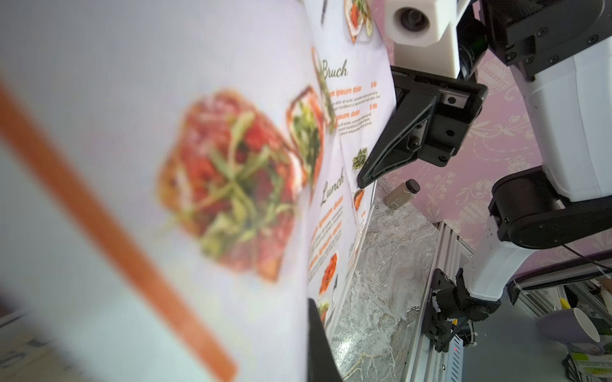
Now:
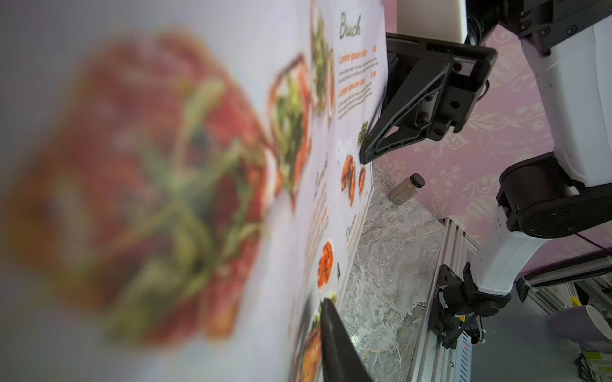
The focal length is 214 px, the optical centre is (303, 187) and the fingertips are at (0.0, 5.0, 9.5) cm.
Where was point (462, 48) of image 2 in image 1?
[455, 83]
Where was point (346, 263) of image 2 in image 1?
[344, 276]
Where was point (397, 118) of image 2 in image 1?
[391, 146]
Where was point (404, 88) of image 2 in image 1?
[396, 118]
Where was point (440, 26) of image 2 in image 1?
[435, 63]
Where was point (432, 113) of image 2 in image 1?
[422, 137]
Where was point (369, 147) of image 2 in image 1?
[366, 173]
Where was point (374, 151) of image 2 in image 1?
[370, 176]
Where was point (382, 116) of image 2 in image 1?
[378, 144]
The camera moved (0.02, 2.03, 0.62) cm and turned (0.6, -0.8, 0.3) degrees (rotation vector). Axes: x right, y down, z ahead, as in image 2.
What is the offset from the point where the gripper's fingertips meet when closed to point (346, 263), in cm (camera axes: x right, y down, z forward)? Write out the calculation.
Same point in image 1: (344, 276)
Lens distortion: small, but non-square pixels can throw off triangulation
Depth by eye ≈ 15.9 cm
Right of the camera ≈ 3.2 cm
Down from the camera ≈ 5.3 cm
From the fingertips = (right, down, depth) - fingertips = (3.2, 5.3, 15.9) - (0.0, 5.0, 9.5) = (3.2, 0.3, 6.4) cm
If I closed now, would that point be between the fingertips? no
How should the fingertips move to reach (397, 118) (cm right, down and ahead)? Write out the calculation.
Same point in image 1: (391, 146)
Lens distortion: small
Corrected for the turn = (391, 146) rotated by (-0.6, 0.8, -0.3) degrees = (394, 148)
Shift in y = 148 - 118 = 30 px
Pixels from centre = 148 - 187 = -39 px
Depth = (focal length * move down - pixels from centre * move ahead) / shift = (214 * 2.03 - (-39) * 0.62) / 30 = (434.42 - (-24.18)) / 30 = 458.6 / 30 = 15.3 cm
Right of the camera ≈ 6.7 cm
Down from the camera ≈ -4.7 cm
From the fingertips = (right, down, depth) - fingertips = (6.7, -4.7, 15.3) - (0.0, 5.0, 9.5) = (6.7, -9.7, 5.8) cm
If I closed now, would that point be between the fingertips? no
